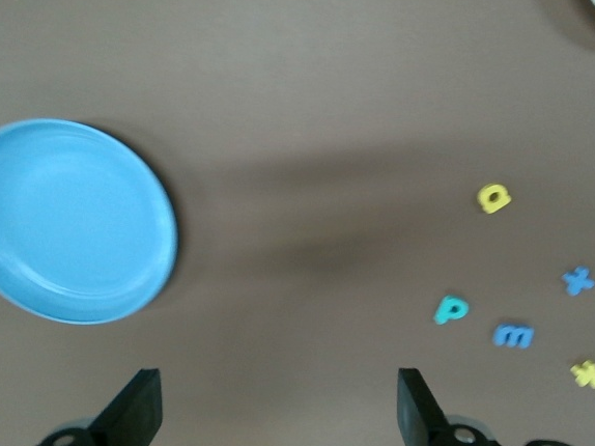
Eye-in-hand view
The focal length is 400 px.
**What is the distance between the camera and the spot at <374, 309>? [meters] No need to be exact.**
Looks like 0.42 m.

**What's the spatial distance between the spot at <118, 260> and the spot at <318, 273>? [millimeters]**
~200 mm

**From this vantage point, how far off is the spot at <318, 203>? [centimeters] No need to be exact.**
Estimated at 39 cm.

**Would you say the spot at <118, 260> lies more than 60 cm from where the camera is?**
no

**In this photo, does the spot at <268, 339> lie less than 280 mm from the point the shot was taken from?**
no

